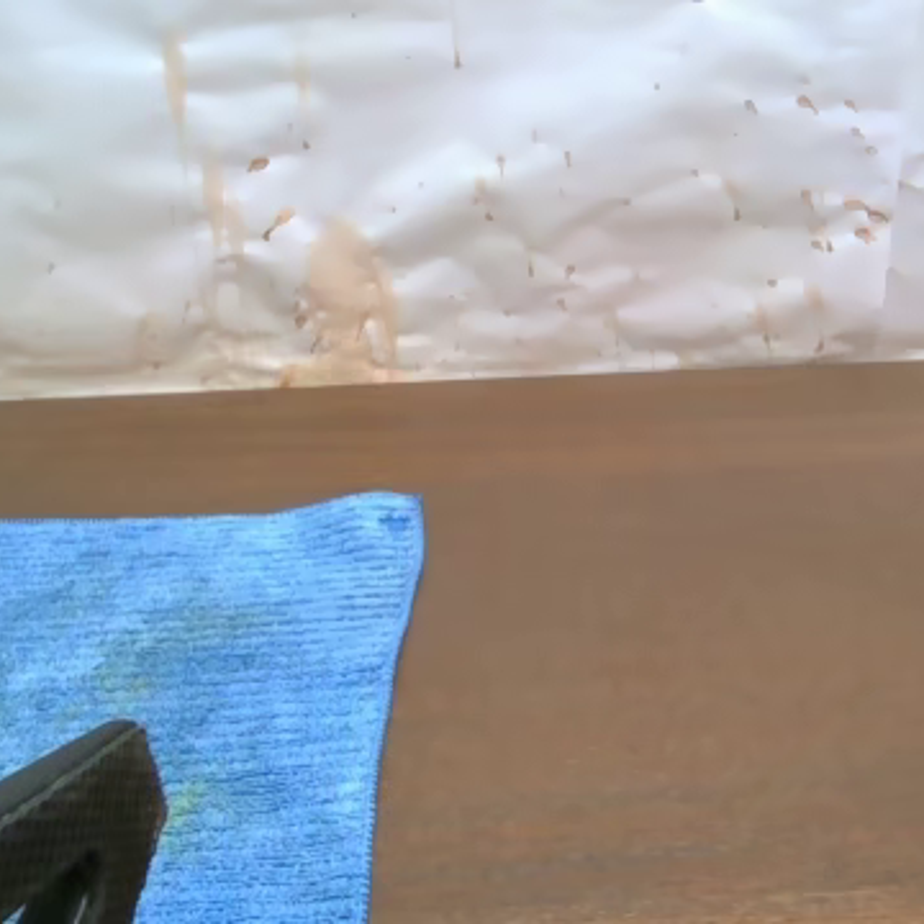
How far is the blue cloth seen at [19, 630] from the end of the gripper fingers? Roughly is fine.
39 cm
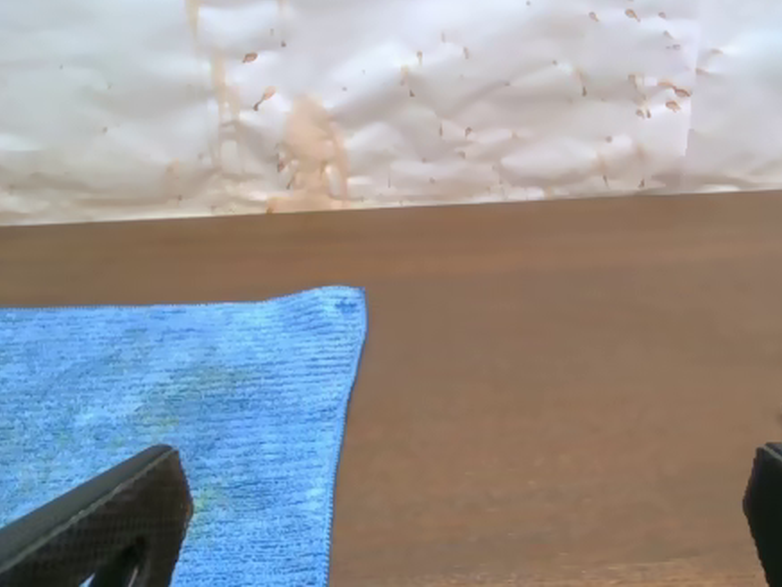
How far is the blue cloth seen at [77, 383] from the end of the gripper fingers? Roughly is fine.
39 cm
